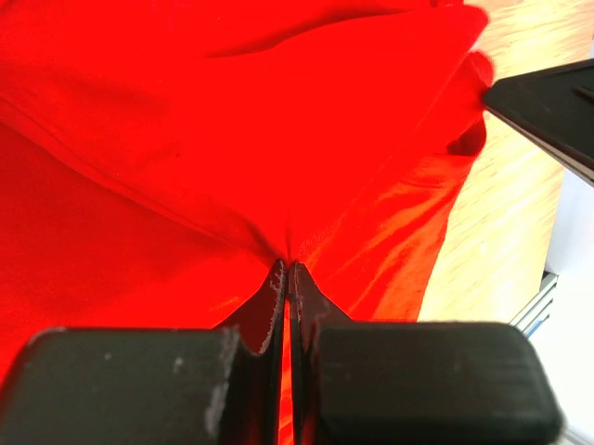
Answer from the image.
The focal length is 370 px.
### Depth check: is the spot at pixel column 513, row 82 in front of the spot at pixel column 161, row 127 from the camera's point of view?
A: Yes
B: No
B

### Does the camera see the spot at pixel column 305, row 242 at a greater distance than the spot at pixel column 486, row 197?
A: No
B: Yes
A

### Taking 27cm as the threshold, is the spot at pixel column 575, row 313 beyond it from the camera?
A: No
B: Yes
B

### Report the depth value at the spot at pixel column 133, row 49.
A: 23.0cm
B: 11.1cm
B

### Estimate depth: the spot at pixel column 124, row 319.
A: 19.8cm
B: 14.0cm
B

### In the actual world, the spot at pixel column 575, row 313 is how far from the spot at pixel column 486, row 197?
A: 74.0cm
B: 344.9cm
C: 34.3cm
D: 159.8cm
C

